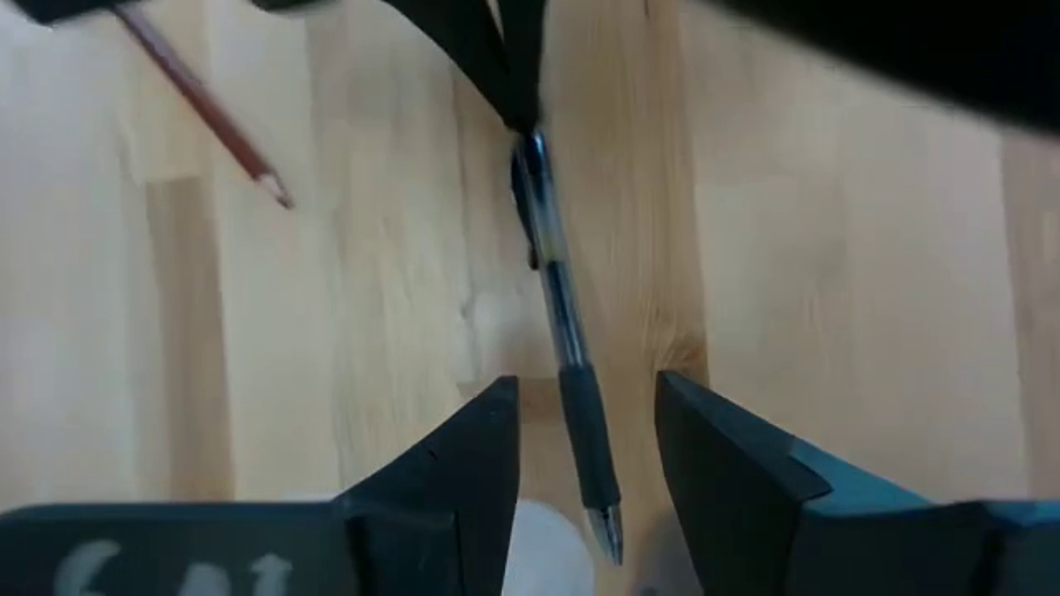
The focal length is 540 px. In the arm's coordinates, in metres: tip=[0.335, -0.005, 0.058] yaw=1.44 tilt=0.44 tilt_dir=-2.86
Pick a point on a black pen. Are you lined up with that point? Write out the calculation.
Black pen: pixel (532, 168)
Going straight down, the gripper lands at: (605, 374)
Gap right in the picture ≈ -0.024 m
Gap up in the picture ≈ 0.069 m
Picture right, in the arm's axes = (cos(yaw), sin(yaw)) = (cos(1.44), sin(1.44)) = (0.130, 0.991)
Picture up, in the arm's axes = (-sin(yaw), cos(yaw)) = (-0.991, 0.130)
Move = gap right * picture right + gap up * picture up = -0.024 * (0.130, 0.991) + 0.069 * (-0.991, 0.130) = (-0.071, -0.015) m
Target = tip + move = (0.335, -0.005) + (-0.071, -0.015) = (0.264, -0.020) m
Length of the move = sqrt((-0.071)^2 + (-0.015)^2) = 0.073 m
Lined up (within 0.02 m)? 0.073 >= 0.02, so no
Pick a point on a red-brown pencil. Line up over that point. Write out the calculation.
Red-brown pencil: pixel (144, 33)
Going straight down, the gripper lands at: (605, 374)
Gap right in the picture ≈ -0.179 m
Gap up in the picture ≈ 0.132 m
Picture right, in the arm's axes = (cos(yaw), sin(yaw)) = (cos(1.44), sin(1.44)) = (0.130, 0.991)
Picture up, in the arm's axes = (-sin(yaw), cos(yaw)) = (-0.991, 0.130)
Move = gap right * picture right + gap up * picture up = -0.179 * (0.130, 0.991) + 0.132 * (-0.991, 0.130) = (-0.154, -0.160) m
Target = tip + move = (0.335, -0.005) + (-0.154, -0.160) = (0.181, -0.165) m
Length of the move = sqrt((-0.154)^2 + (-0.160)^2) = 0.222 m
Lined up before moving (within 0.02 m)? 0.222 >= 0.02, so no
